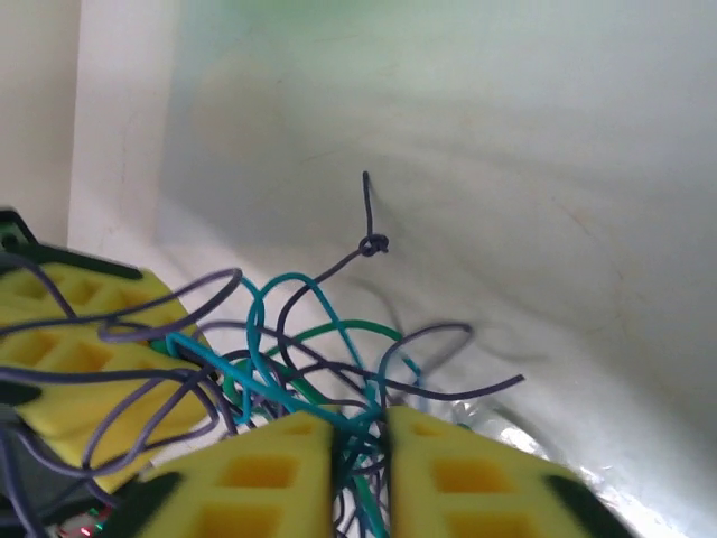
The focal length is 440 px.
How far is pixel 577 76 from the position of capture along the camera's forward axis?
0.356ft

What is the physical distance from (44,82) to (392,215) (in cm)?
56.9

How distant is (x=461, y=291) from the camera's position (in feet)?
0.44

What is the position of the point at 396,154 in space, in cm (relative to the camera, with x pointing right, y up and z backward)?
(1.4, 4.0, -15.2)

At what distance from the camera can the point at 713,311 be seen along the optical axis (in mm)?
90

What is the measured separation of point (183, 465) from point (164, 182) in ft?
0.92

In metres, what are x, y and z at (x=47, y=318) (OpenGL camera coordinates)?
(-0.078, -0.013, -0.110)

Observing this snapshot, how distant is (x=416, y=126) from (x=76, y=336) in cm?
11.6

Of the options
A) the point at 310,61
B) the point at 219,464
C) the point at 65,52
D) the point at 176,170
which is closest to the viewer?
the point at 219,464

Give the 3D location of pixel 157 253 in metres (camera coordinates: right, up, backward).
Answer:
(-0.144, 0.011, -0.318)

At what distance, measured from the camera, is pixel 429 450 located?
7.1 cm

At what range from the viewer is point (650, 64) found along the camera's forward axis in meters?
0.10

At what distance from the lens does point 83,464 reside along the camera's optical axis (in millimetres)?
100

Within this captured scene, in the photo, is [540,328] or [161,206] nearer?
[540,328]

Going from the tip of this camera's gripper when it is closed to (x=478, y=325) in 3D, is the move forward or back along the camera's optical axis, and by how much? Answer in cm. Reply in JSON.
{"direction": "forward", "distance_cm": 3.5}

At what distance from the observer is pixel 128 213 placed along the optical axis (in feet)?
1.20

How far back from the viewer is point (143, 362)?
108mm

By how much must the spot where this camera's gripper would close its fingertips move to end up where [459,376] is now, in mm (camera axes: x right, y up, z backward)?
(30, 1, -40)

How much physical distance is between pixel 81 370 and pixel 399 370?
3.70 inches

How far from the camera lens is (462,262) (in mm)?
133

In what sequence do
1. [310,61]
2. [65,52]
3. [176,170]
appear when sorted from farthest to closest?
[65,52] → [176,170] → [310,61]

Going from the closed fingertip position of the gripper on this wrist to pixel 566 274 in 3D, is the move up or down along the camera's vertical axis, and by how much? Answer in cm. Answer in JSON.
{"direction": "up", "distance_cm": 3.2}

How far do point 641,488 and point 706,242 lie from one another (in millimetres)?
57

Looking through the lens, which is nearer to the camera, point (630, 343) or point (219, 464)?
point (219, 464)

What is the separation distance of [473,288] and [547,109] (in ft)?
0.17

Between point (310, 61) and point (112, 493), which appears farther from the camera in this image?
point (310, 61)

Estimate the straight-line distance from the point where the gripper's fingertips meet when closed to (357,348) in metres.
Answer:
0.07
